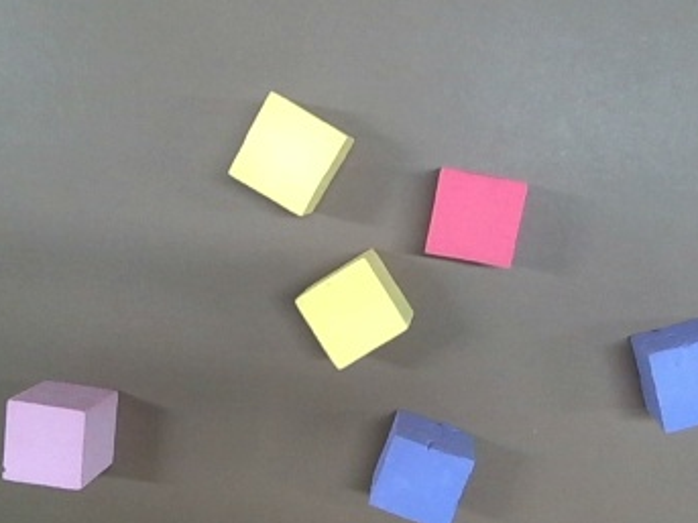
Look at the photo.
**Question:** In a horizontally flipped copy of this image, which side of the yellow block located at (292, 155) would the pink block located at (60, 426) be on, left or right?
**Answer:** right

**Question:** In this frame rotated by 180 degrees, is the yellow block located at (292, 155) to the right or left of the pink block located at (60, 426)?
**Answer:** left

